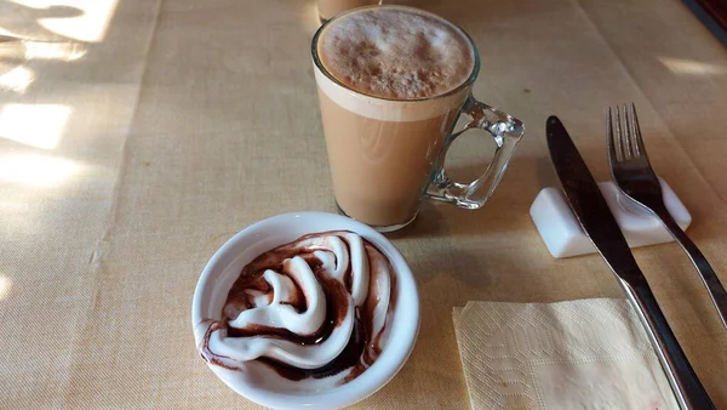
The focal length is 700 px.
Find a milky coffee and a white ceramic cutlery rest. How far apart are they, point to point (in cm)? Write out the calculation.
Milky coffee: pixel (389, 106), depth ≈ 33.1 cm
White ceramic cutlery rest: pixel (620, 209), depth ≈ 38.7 cm
Offset across the image ≈ 14.0 cm
Depth offset = 38.7 − 33.1 = 5.6 cm
Distance = √(offset across the image² + depth offset²) = √(14.0² + 5.6²) = 15.1 cm
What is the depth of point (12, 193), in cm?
39.0
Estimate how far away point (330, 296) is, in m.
0.32
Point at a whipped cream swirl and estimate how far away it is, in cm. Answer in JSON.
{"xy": [307, 309], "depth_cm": 30.9}
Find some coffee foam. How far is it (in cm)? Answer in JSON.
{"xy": [396, 52], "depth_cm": 35.2}
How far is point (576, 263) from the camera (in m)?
0.38
